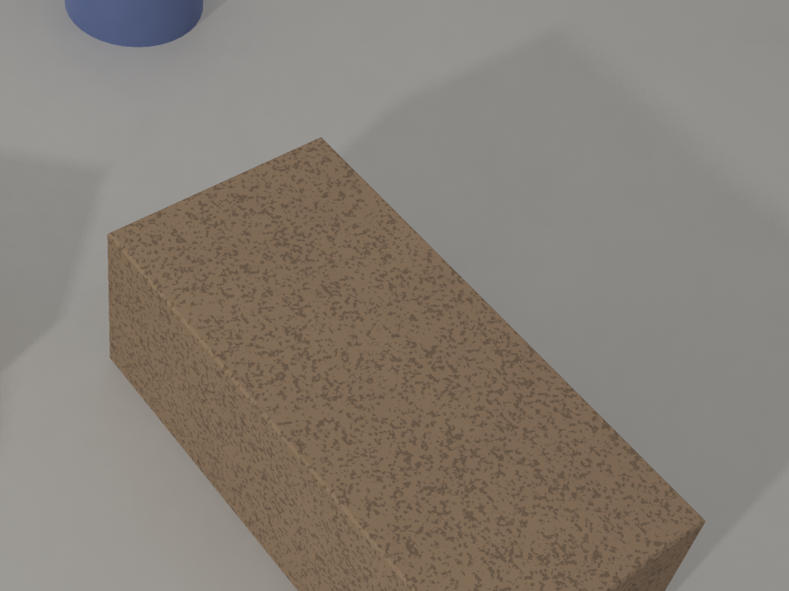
The z-distance from the camera to the spot at (264, 310) is 444 mm.
In this image, the depth of the spot at (101, 278) is roughly 529 mm.
The camera sees the spot at (572, 182) at a depth of 597 mm.
From where the picture was taken, the spot at (498, 586) is about 394 mm away.
Ranking the spot at (2, 145) and the spot at (327, 590) by depth, the farther comes out as the spot at (2, 145).
